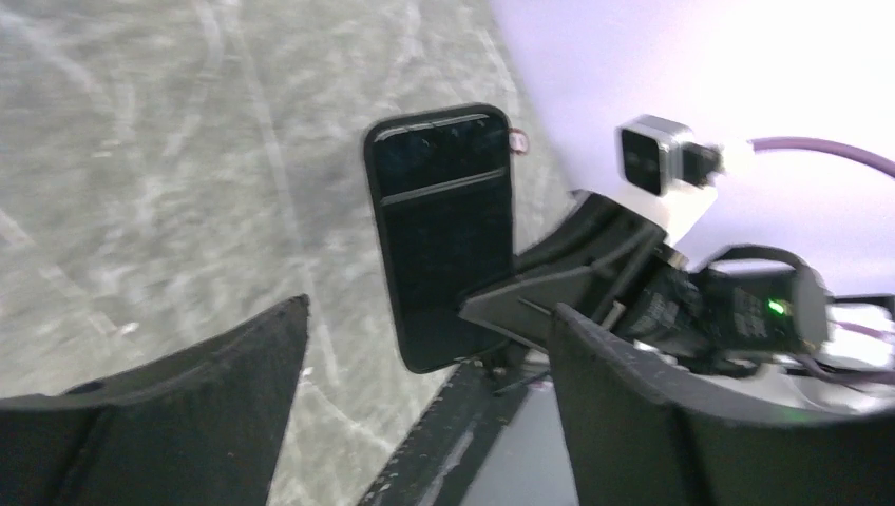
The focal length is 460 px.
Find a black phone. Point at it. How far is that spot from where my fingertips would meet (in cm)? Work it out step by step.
Where the fingertips would meet: pixel (427, 309), depth: about 14.9 cm
Black phone: pixel (436, 152), depth: about 21.7 cm
Forward = object depth - fingertip depth = 21.7 - 14.9 = 6.8 cm
Right of the fingertips: about 0.1 cm
Down from the fingertips: about -6.7 cm
Total distance = sqrt(forward^2 + right^2 + down^2) = sqrt(6.8^2 + 0.1^2 + (-6.7)^2) = 9.5 cm
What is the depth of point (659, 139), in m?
0.272
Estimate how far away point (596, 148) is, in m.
0.722
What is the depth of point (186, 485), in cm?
8.0
